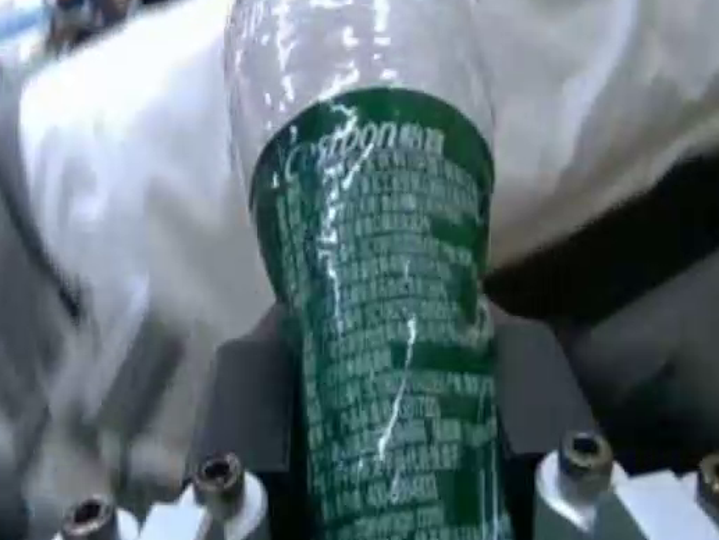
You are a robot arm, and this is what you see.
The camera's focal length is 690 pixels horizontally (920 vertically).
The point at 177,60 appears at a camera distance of 53.1 cm.
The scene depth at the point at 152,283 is 51.5 cm.
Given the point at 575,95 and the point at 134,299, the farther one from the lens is the point at 575,95.
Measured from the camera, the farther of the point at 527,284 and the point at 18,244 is the point at 527,284.
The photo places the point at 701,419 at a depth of 80.0 cm.
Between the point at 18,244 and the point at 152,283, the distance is 9.8 cm.
